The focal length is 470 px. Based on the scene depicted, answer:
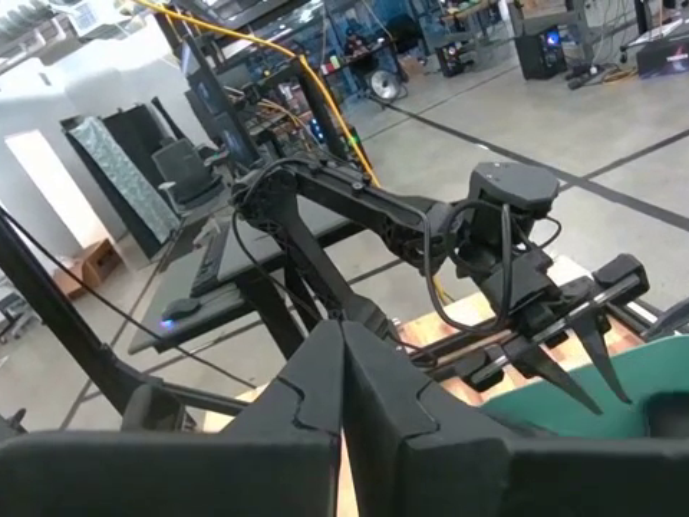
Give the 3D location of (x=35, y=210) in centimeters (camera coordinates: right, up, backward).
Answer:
(-364.7, 56.8, -513.1)

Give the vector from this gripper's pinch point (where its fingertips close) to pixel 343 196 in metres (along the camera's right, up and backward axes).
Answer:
(-0.003, 0.095, -0.463)

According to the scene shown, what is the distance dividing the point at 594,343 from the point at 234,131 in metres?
0.93

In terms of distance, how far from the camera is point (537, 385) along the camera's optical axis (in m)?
0.52

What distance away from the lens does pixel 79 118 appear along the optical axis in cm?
519.1

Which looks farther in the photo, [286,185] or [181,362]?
[181,362]

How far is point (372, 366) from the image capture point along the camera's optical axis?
3.20 inches

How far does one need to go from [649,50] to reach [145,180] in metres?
4.77

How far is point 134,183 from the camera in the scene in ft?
16.12

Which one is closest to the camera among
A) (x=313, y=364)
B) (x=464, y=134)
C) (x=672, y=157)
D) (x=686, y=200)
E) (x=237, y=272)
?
(x=313, y=364)

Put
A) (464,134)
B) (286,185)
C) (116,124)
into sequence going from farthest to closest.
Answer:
(116,124) → (464,134) → (286,185)

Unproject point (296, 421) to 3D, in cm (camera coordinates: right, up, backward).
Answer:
(-0.6, -2.1, -6.1)

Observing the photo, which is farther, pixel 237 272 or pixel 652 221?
pixel 652 221

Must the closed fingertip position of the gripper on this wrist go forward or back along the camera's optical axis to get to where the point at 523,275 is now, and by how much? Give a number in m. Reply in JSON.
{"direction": "forward", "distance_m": 0.335}

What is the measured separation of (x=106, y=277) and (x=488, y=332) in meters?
5.70

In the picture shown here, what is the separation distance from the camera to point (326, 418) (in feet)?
0.21

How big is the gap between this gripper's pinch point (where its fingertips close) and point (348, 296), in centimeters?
59.2

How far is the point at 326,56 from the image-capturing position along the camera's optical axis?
20.762ft

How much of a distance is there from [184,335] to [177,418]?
1.868 ft

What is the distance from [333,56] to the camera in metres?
6.37

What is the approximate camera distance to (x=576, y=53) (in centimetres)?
473.1

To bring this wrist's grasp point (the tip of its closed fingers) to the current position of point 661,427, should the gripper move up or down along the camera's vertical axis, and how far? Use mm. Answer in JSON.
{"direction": "down", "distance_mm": 154}

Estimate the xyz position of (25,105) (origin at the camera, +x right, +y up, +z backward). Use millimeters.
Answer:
(-3719, 1784, -5052)

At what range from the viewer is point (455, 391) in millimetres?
727

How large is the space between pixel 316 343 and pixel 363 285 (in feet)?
9.46

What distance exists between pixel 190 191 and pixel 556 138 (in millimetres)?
3513

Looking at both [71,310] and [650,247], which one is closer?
[71,310]
